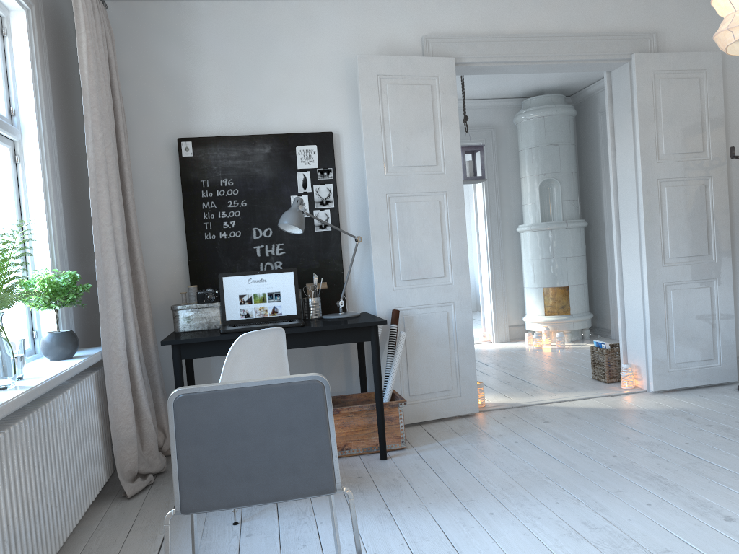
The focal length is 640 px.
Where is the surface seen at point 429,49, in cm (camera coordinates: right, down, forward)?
(39, -155, 415)

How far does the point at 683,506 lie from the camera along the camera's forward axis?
259 centimetres

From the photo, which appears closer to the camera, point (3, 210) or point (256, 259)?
point (3, 210)

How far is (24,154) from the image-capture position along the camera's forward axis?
2952mm

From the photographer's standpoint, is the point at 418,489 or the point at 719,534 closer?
the point at 719,534

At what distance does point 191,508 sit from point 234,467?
0.16 meters

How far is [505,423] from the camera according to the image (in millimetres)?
4016

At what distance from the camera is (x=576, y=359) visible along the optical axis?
19.8 ft

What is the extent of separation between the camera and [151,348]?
11.9ft

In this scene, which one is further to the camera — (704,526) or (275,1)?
(275,1)

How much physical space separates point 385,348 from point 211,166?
1.55 metres

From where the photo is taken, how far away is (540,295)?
708cm

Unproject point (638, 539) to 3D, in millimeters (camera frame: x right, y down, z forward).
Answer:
(978, 914, 2328)

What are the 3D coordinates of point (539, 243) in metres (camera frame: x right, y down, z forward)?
(1.87, -0.50, 7.04)

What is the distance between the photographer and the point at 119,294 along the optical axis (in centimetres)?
315

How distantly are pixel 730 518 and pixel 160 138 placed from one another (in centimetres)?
353

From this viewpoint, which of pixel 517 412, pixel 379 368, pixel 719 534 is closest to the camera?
pixel 719 534

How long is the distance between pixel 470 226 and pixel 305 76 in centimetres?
785

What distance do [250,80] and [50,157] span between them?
139cm

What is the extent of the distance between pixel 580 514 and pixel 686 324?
2.44 metres

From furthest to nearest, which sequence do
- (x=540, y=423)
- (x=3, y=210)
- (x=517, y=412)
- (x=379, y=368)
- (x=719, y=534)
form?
1. (x=517, y=412)
2. (x=540, y=423)
3. (x=379, y=368)
4. (x=3, y=210)
5. (x=719, y=534)

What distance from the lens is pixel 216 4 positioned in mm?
3941

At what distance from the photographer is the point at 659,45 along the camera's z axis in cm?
447
